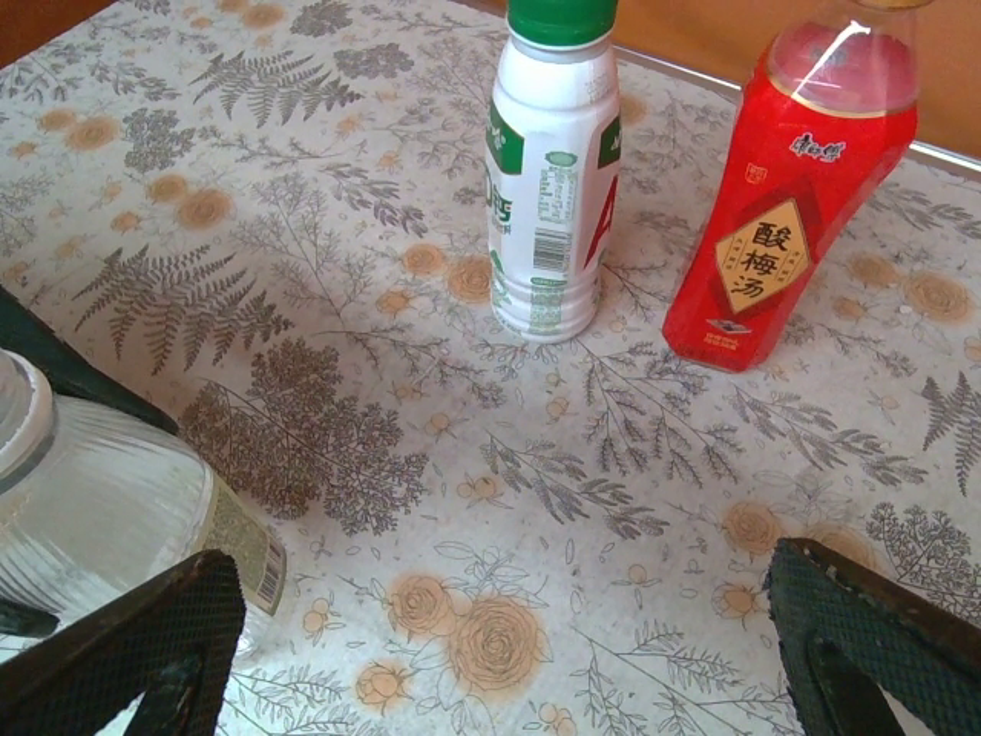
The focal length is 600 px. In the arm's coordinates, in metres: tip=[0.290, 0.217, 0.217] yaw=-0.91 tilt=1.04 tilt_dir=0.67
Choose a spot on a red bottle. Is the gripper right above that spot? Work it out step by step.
Red bottle: at (825, 123)
Spot straight below the gripper: (520, 688)
Gap right in the picture: about 0.115 m
Gap up in the picture: about 0.159 m
Picture right, in the arm's axes = (cos(yaw), sin(yaw)) = (cos(-0.91), sin(-0.91)) = (0.614, -0.790)
Picture up, in the arm's axes = (-sin(yaw), cos(yaw)) = (0.790, 0.614)
Move = gap right * picture right + gap up * picture up = 0.115 * (0.614, -0.790) + 0.159 * (0.790, 0.614) = (0.196, 0.007) m
Target = tip + move = (0.290, 0.217) + (0.196, 0.007) = (0.486, 0.224) m
Distance to move = sqrt(0.196^2 + 0.007^2) = 0.196 m
Lined up (within 0.02 m)? 0.196 >= 0.02, so no
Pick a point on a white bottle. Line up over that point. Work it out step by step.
White bottle: at (554, 123)
Spot straight below the gripper: (520, 688)
Gap right in the picture: about 0.021 m
Gap up in the picture: about 0.182 m
Picture right, in the arm's axes = (cos(yaw), sin(yaw)) = (cos(-0.91), sin(-0.91)) = (0.614, -0.790)
Picture up, in the arm's axes = (-sin(yaw), cos(yaw)) = (0.790, 0.614)
Move = gap right * picture right + gap up * picture up = 0.021 * (0.614, -0.790) + 0.182 * (0.790, 0.614) = (0.157, 0.095) m
Target = tip + move = (0.290, 0.217) + (0.157, 0.095) = (0.447, 0.312) m
Distance to move = sqrt(0.157^2 + 0.095^2) = 0.184 m
Lined up before the move (within 0.02 m)? 0.184 >= 0.02, so no
